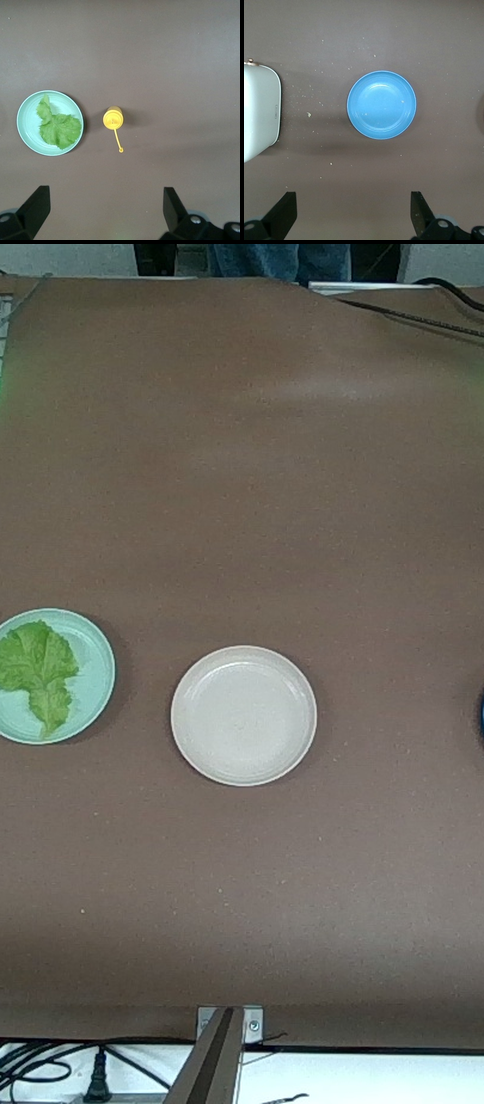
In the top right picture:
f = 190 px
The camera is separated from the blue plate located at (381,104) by 22.5 in.
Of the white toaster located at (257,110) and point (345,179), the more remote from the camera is point (345,179).
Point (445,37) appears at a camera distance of 21.4 in.
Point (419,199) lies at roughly 5.2 in from the camera.
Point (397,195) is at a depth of 25.3 in.
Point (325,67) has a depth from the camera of 21.6 in.
